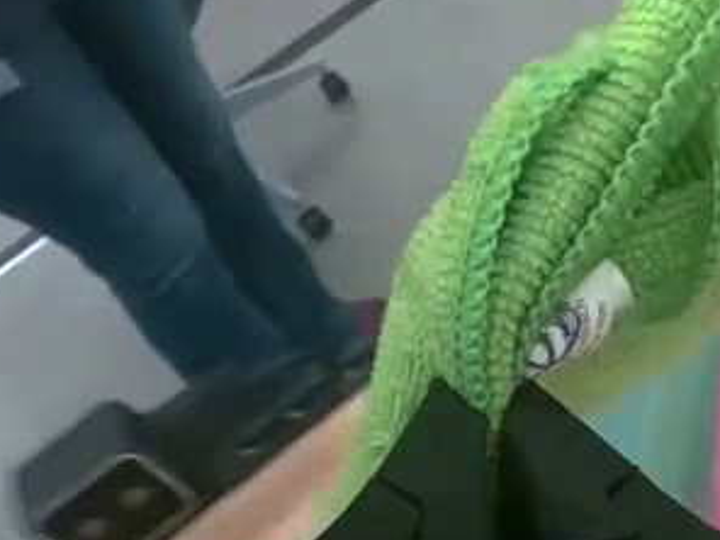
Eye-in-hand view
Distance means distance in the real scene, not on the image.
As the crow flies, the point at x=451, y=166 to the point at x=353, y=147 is 0.23 meters.
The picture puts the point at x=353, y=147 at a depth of 1.59 meters.
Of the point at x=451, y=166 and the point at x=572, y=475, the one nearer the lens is the point at x=572, y=475.
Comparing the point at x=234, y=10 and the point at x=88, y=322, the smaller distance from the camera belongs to the point at x=88, y=322.
